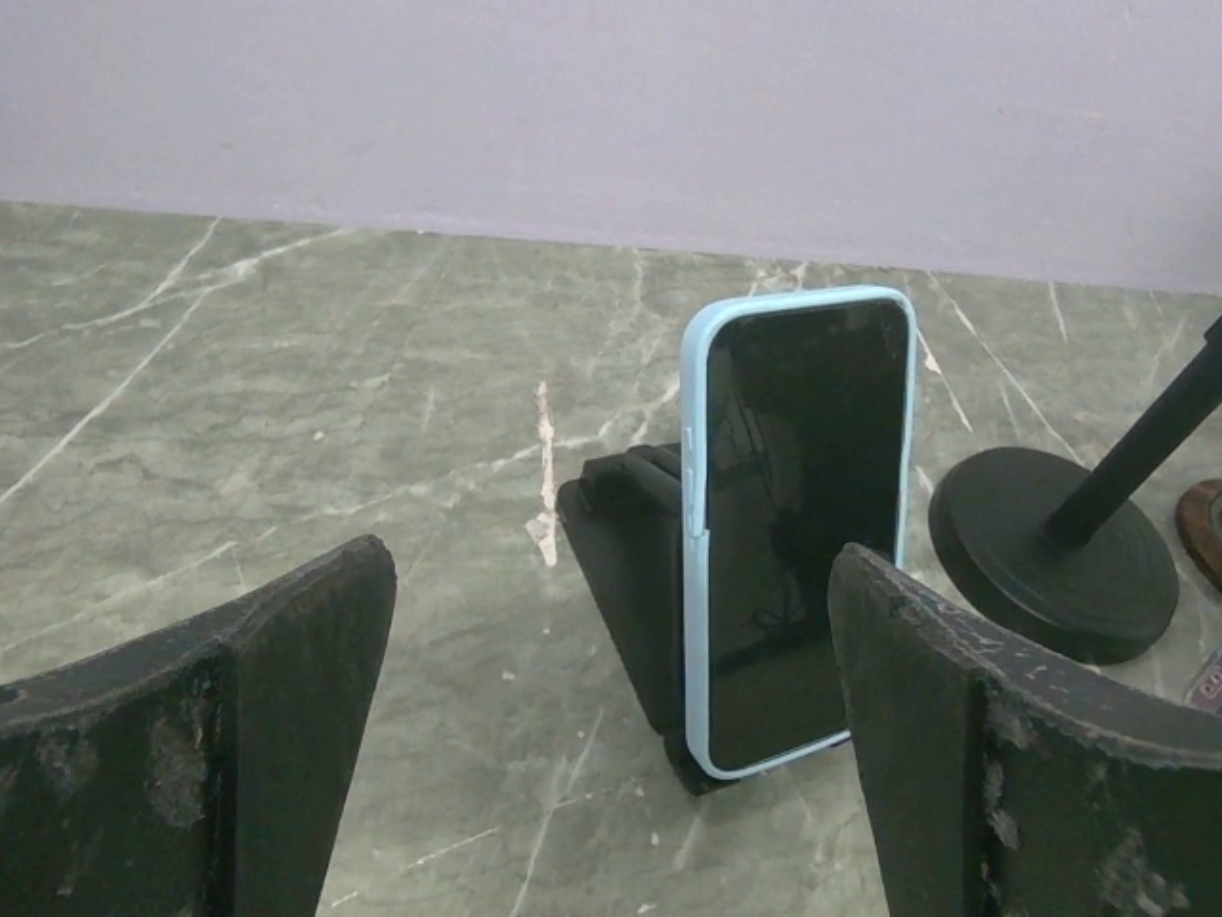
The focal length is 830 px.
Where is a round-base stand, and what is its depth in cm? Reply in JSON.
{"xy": [1087, 597], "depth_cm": 34.8}
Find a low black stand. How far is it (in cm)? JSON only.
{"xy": [1053, 549], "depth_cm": 36.2}
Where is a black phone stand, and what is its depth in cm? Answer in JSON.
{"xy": [619, 501], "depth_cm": 33.9}
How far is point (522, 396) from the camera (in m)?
0.387
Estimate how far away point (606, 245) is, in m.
0.484
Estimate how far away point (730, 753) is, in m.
0.259
